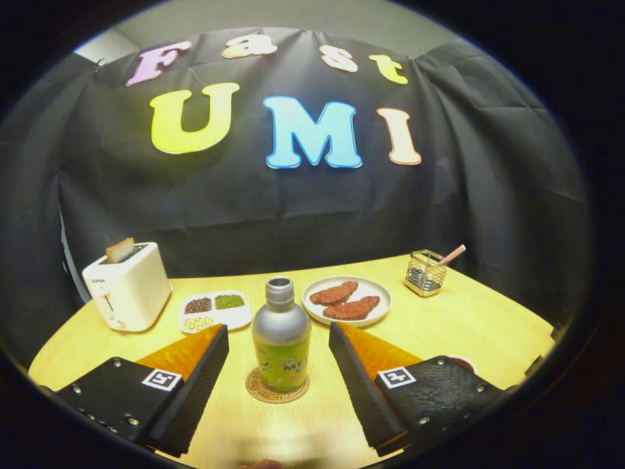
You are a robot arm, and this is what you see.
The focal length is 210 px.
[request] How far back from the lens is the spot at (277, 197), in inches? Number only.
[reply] 24.1
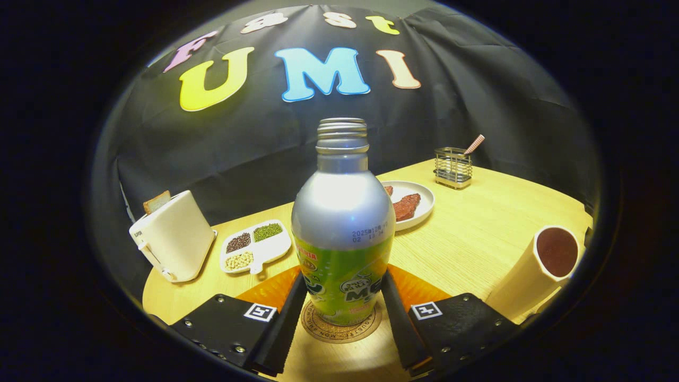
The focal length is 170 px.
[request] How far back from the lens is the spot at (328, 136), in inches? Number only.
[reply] 3.2
